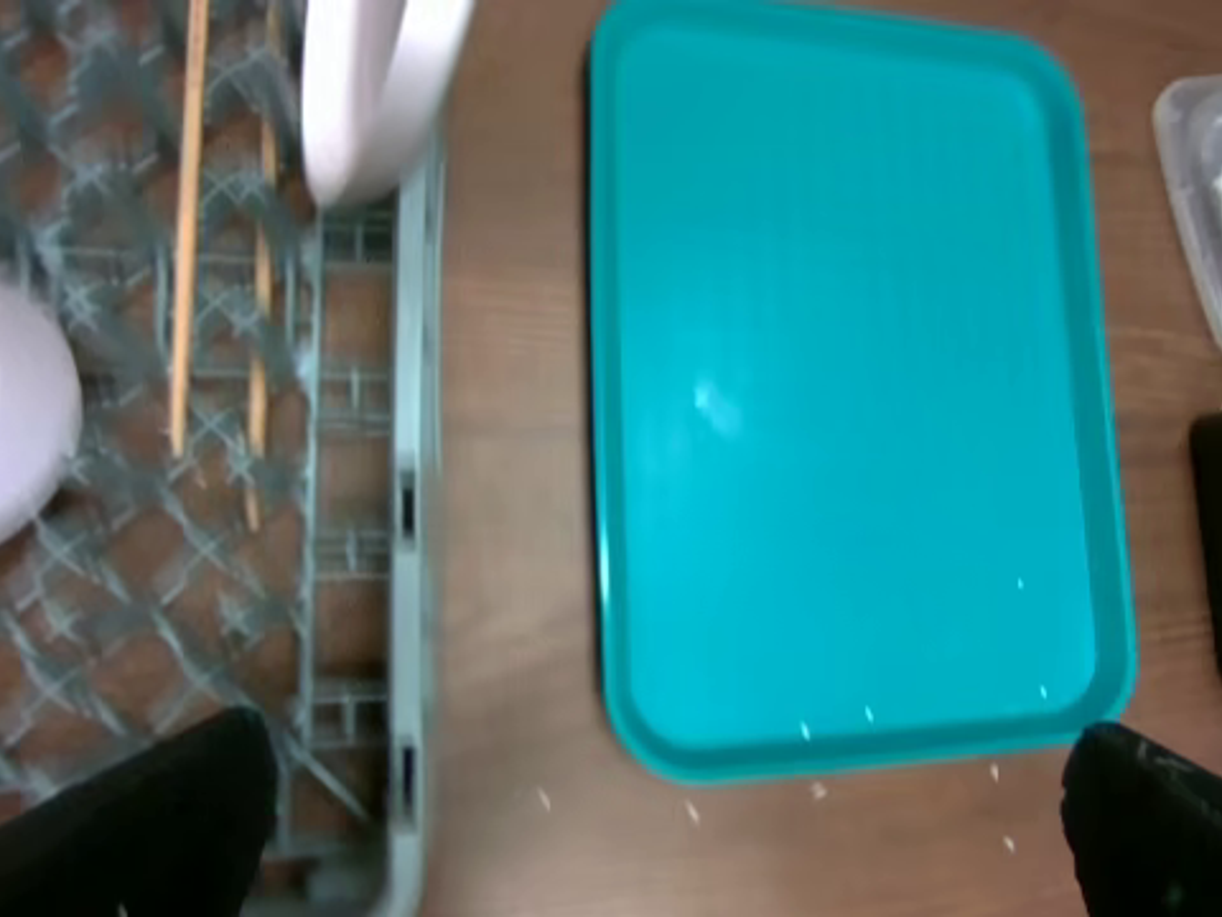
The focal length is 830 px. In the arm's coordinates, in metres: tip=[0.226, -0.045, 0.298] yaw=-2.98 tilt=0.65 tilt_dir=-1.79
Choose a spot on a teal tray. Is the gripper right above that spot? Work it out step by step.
Teal tray: pixel (851, 383)
Going straight down, the gripper lands at: (492, 623)
Error right in the picture ~ 0.187 m
Error up in the picture ~ 0.130 m
Picture right, in the arm's axes = (cos(yaw), sin(yaw)) = (cos(-2.98), sin(-2.98)) = (-0.987, -0.161)
Picture up, in the arm's axes = (-sin(yaw), cos(yaw)) = (0.161, -0.987)
Move = error right * picture right + error up * picture up = 0.187 * (-0.987, -0.161) + 0.130 * (0.161, -0.987) = (-0.164, -0.158) m
New position = tip + move = (0.226, -0.045) + (-0.164, -0.158) = (0.062, -0.203) m
Length of the move = sqrt((-0.164)**2 + (-0.158)**2) = 0.228 m
Lined up (within 0.02 m)? 0.228 >= 0.02, so no
